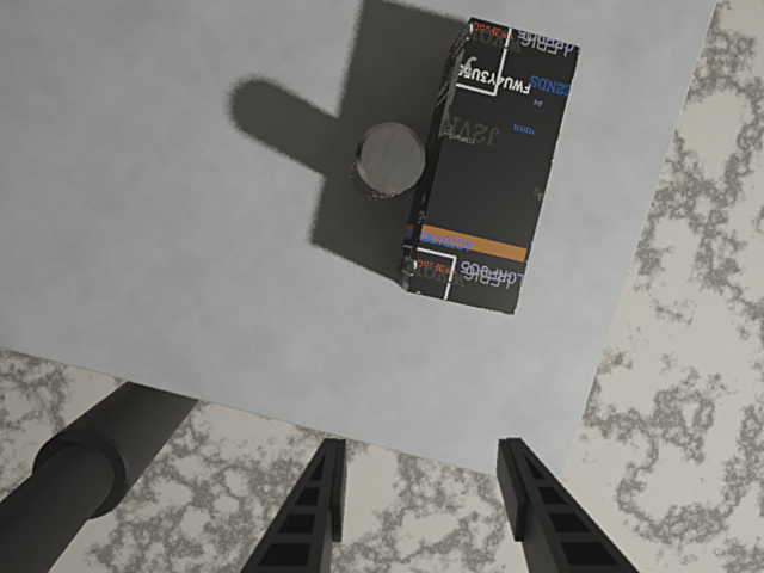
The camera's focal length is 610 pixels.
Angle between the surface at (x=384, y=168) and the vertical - 90°
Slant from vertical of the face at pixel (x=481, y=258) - 90°
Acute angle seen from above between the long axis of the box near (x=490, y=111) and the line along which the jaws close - 77°
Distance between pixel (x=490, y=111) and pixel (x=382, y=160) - 10.5 centimeters
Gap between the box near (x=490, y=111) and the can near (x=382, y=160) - 1.3 centimeters
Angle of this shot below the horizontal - 83°
